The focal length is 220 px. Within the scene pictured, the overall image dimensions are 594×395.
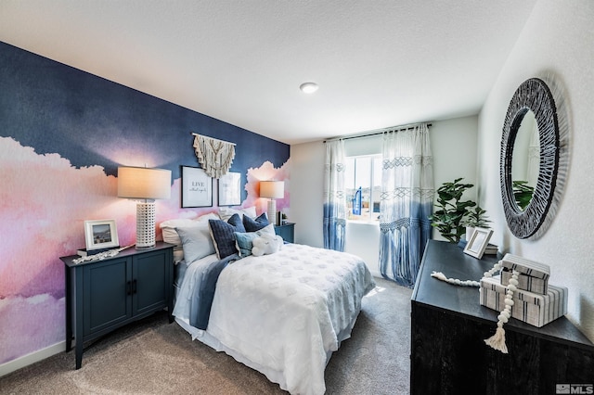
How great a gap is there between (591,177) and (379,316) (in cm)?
228

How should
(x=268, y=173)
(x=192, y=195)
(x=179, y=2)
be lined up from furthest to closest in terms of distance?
(x=268, y=173) > (x=192, y=195) > (x=179, y=2)

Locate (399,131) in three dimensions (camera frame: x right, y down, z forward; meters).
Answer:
(1.63, -1.06, 3.51)

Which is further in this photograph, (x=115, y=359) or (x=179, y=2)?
(x=115, y=359)

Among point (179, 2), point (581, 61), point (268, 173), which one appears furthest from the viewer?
point (268, 173)

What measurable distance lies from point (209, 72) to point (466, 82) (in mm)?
2478

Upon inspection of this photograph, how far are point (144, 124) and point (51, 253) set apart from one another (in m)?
1.50

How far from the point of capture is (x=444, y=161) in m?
3.27

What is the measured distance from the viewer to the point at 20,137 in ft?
5.78

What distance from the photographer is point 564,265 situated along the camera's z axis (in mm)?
926

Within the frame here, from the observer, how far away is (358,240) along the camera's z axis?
4.00 metres

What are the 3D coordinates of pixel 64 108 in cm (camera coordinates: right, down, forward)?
(-208, -80, 197)

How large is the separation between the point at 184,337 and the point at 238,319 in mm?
769

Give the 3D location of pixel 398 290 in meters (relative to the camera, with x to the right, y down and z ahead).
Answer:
(1.48, 1.36, 3.21)

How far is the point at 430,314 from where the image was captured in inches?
35.7

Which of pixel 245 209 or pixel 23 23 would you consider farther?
pixel 245 209

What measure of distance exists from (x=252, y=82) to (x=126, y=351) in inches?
107

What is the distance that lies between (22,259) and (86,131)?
1191 mm

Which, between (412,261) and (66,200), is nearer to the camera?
(66,200)

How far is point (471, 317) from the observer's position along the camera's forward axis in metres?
0.83

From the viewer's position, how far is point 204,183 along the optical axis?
10.3 ft

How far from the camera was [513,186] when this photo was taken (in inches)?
56.4

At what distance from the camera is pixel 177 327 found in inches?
90.2
